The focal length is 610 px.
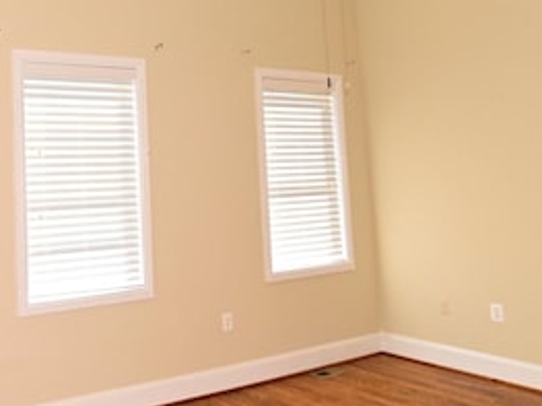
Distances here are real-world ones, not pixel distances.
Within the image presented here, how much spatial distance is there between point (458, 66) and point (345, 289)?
78.1 inches

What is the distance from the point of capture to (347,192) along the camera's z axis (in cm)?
553

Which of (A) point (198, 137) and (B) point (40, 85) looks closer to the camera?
(B) point (40, 85)

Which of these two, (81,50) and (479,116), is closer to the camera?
(81,50)

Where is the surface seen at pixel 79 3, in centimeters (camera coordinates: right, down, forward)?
(-126, -133, 381)

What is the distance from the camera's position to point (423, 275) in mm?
5422

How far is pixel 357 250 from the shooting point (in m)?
5.59

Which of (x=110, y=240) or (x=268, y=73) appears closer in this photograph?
(x=110, y=240)

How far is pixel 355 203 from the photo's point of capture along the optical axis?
559 centimetres

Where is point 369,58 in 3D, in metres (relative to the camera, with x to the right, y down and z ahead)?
(0.82, -1.27, 5.57)

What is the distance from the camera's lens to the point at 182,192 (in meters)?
4.37

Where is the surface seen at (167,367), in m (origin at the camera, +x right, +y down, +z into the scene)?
(-0.73, 1.12, 4.29)

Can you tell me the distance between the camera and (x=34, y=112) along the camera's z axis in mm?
3649

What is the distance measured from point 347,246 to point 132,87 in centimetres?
239

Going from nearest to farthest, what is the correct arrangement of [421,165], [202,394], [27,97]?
[27,97] < [202,394] < [421,165]

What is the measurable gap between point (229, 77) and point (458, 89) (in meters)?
1.74

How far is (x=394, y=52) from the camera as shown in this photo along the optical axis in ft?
17.7

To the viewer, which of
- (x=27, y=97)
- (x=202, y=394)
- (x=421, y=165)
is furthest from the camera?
(x=421, y=165)

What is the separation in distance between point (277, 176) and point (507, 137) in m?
1.63

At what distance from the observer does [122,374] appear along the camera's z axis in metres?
4.05

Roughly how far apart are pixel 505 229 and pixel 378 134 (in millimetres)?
1251

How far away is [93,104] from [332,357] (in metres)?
2.85

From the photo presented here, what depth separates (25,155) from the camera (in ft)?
11.8
